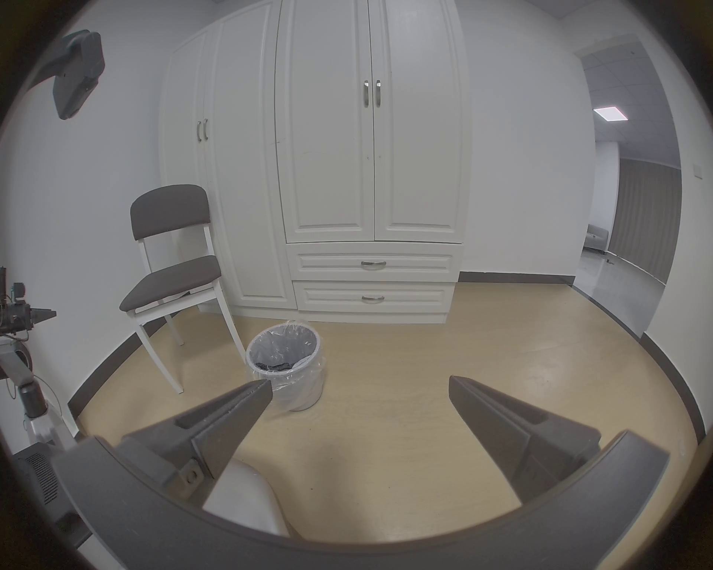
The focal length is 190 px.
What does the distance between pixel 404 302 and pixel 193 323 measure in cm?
129.8

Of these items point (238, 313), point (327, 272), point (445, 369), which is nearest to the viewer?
point (445, 369)

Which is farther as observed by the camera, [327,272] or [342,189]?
[327,272]

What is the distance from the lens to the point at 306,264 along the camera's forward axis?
86.8cm

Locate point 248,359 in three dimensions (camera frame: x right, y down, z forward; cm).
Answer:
(-31.2, 21.3, 49.5)

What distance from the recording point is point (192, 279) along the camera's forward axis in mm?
521

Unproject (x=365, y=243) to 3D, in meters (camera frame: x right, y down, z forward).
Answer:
(0.038, -0.180, 0.801)

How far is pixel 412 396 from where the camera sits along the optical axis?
624mm

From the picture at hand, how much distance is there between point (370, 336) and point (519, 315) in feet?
3.222

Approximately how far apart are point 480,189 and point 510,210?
0.303m

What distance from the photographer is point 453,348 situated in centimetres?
82.0

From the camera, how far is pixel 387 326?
995 millimetres

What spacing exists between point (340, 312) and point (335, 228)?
0.433 meters

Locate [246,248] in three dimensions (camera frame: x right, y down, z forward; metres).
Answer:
(-0.545, -0.188, 0.869)

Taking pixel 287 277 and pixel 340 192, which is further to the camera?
pixel 287 277

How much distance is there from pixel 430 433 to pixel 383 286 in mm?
623

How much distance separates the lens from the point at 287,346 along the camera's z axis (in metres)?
0.618

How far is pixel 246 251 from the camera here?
876mm

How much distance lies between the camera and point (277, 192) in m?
0.740

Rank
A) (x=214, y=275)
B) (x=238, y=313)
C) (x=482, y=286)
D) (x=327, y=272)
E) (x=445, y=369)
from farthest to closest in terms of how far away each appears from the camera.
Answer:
(x=482, y=286), (x=238, y=313), (x=327, y=272), (x=445, y=369), (x=214, y=275)

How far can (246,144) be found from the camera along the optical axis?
0.643m

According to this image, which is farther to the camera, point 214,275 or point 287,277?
point 287,277

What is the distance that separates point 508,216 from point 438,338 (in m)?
1.085
